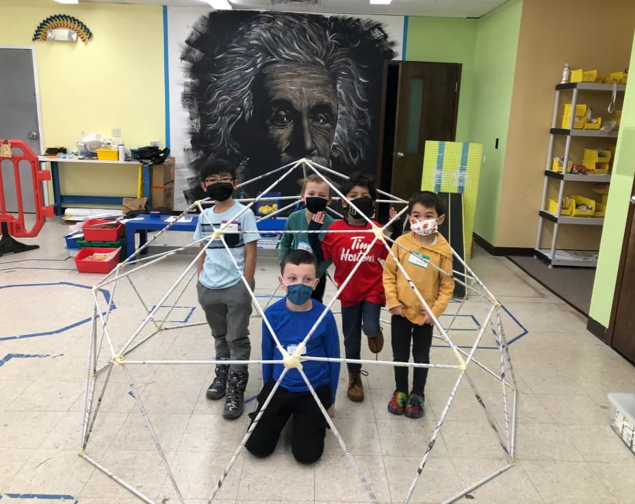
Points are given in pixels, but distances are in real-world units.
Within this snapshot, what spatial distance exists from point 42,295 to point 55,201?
3.47 metres

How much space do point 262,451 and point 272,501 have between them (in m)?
0.27

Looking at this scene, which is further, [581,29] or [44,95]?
[44,95]

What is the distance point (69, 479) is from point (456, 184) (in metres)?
4.42

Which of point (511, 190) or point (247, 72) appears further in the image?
point (247, 72)

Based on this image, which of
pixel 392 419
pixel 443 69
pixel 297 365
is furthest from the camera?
pixel 443 69

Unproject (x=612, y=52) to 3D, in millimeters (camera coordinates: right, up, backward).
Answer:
(3052, 2062, -5484)

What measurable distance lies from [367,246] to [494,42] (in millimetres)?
4755

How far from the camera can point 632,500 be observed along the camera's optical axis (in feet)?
7.05

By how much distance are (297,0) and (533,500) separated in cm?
590

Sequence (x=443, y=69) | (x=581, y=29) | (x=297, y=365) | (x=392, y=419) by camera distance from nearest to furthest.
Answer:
(x=297, y=365)
(x=392, y=419)
(x=581, y=29)
(x=443, y=69)

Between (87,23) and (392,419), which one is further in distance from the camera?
(87,23)

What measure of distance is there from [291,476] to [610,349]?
2505 millimetres

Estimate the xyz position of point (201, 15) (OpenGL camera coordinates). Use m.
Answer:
(-1.50, 3.06, -6.88)

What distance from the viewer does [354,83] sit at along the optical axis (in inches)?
279

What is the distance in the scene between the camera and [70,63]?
23.2ft

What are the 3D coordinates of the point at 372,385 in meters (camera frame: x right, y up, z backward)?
(0.31, -0.76, -3.02)

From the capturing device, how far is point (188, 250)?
5883 mm

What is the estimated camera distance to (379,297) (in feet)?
8.98

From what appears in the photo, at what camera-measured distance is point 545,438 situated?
100 inches

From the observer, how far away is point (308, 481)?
2189mm

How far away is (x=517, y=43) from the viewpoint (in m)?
5.55

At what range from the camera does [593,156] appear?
5.39 meters
